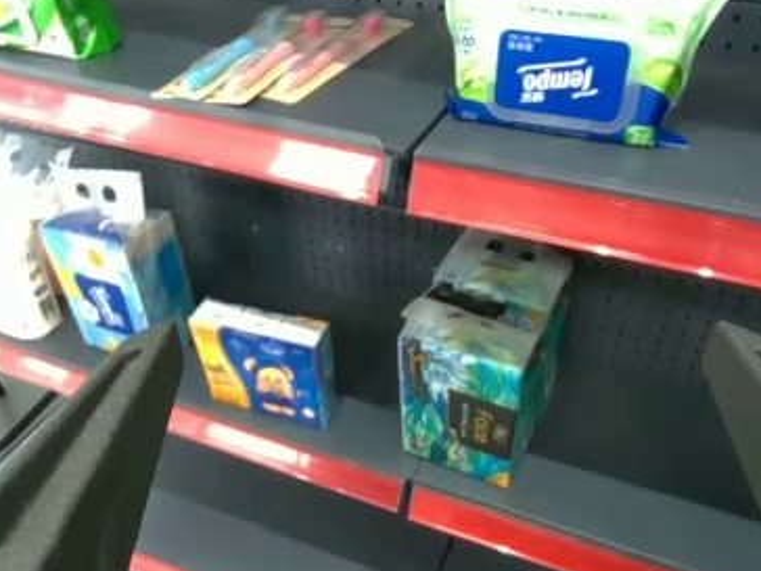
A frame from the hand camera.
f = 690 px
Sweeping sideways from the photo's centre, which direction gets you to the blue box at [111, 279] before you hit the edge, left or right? Left.
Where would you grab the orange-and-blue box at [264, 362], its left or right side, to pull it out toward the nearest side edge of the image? Left.
